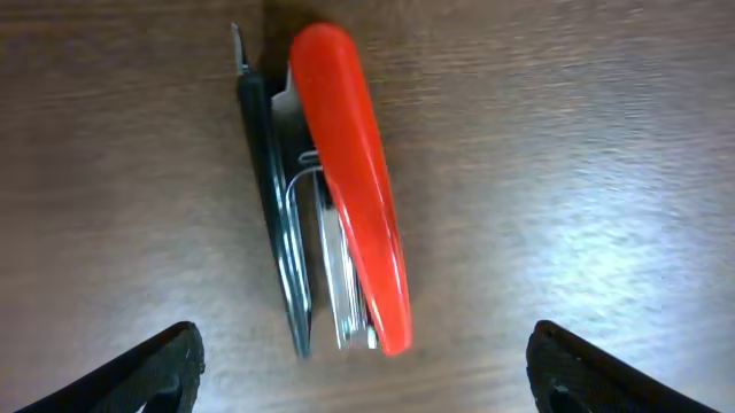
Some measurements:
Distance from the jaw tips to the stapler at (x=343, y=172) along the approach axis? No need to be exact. 17 mm
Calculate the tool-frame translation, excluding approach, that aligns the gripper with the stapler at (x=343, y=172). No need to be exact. 5 mm to the left, then 39 mm up
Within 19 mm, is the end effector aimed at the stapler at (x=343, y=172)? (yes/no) no
